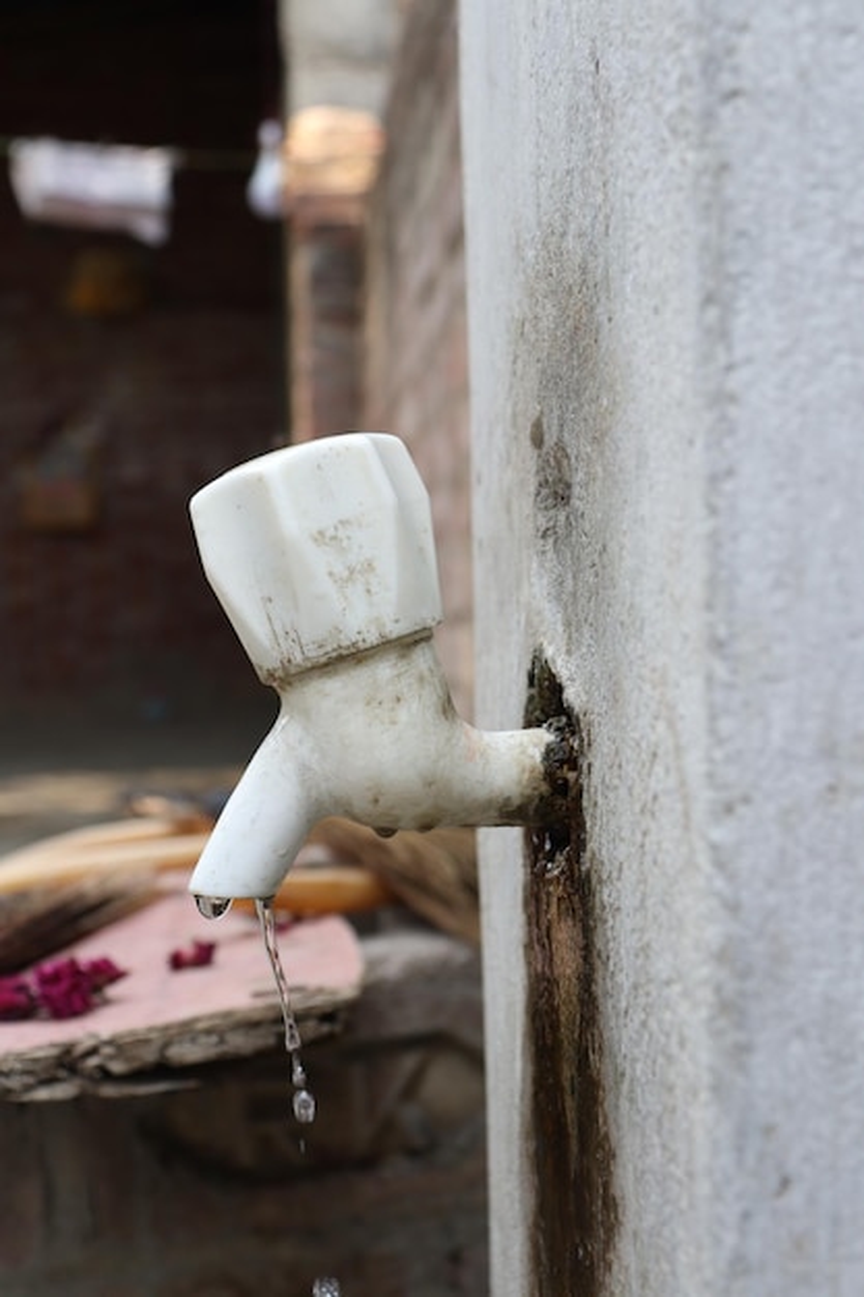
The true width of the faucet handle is 5.2 centimeters.
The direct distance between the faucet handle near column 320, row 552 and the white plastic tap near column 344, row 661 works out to 2.8 centimeters.
